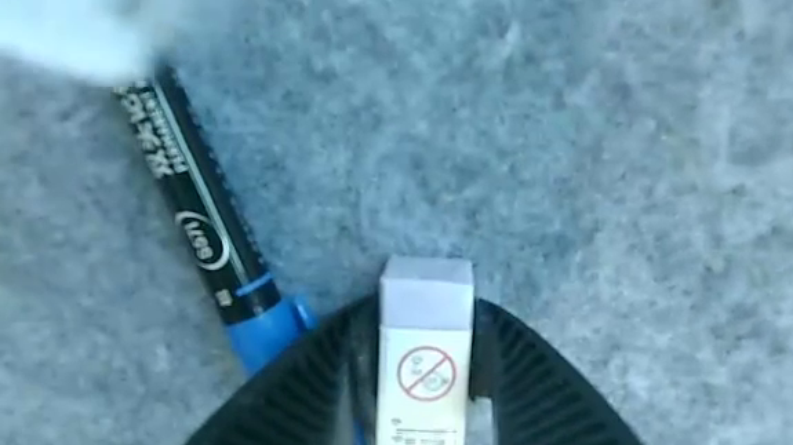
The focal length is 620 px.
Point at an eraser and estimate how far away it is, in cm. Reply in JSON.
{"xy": [428, 294], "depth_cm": 10.4}
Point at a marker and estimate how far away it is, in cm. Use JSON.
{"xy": [262, 320], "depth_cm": 11.0}
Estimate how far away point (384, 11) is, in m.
0.108
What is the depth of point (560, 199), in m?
0.116
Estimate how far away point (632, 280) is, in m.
0.120
